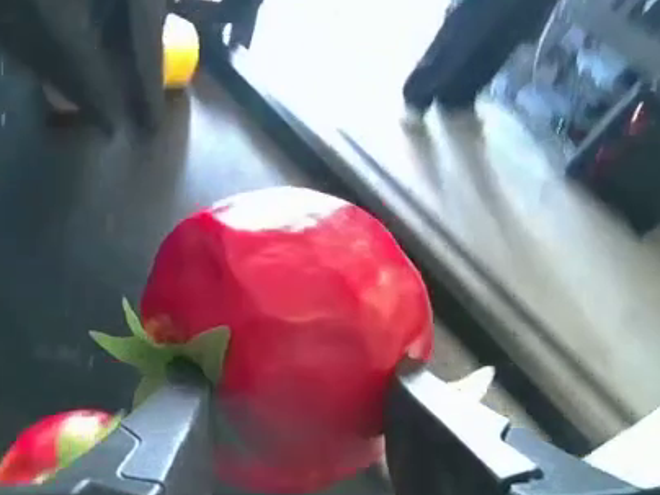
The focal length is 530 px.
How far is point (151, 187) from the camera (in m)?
0.389
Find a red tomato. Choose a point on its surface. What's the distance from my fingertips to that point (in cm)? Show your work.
Where the fingertips would meet: pixel (313, 384), depth ≈ 10.9 cm
Red tomato: pixel (288, 356), depth ≈ 9.2 cm
Ahead = object depth − fingertip depth = 9.2 − 10.9 = -1.7 cm
Right of the fingertips ≈ -0.6 cm
Down from the fingertips ≈ -0.8 cm
Total distance = √(ahead² + right² + down²) = √((-1.7)² + (-0.6)² + (-0.8)²) = 2.0 cm
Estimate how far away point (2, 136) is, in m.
0.374
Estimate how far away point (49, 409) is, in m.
0.267
